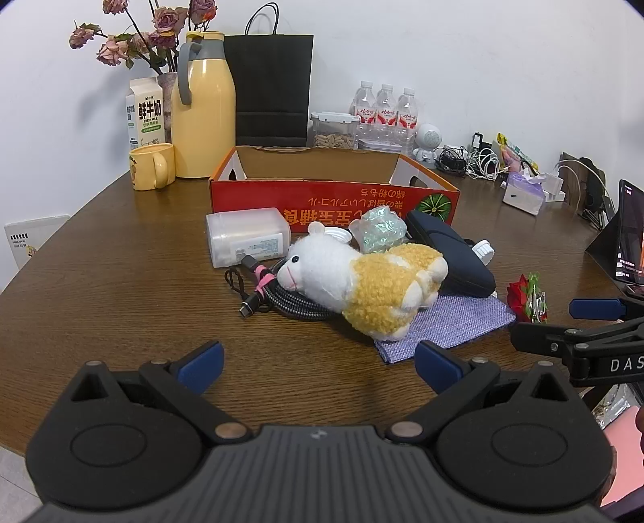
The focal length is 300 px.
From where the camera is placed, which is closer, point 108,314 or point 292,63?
point 108,314

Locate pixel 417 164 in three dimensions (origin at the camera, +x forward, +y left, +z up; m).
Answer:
(0.496, -0.173, 0.186)

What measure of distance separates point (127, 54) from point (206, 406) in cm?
75.4

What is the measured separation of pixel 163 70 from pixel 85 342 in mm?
677

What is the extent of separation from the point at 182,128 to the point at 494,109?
95.0 cm

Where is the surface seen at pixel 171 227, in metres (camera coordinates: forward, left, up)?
(0.377, 0.206, 0.057)

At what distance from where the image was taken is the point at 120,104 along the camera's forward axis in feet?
2.052

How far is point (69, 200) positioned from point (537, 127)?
1.714m

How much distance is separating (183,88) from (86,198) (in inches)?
24.32

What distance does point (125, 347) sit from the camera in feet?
0.666

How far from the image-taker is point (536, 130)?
841 mm

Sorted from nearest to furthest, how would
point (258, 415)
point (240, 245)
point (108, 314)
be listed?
point (258, 415) → point (108, 314) → point (240, 245)

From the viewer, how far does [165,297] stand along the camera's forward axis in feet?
0.852

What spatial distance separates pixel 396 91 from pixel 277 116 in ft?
1.206

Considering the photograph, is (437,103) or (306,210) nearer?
(306,210)

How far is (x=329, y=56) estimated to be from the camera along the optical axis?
668 millimetres

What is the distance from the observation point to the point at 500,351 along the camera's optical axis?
9.07 inches

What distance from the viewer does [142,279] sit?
0.278 m

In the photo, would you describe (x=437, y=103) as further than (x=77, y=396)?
Yes

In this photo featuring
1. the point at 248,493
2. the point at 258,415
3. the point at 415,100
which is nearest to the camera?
the point at 248,493

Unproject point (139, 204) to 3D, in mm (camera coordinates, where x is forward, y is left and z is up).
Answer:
(443, 311, 110)

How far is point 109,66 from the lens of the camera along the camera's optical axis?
55.0cm

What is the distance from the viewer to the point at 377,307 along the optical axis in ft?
0.660
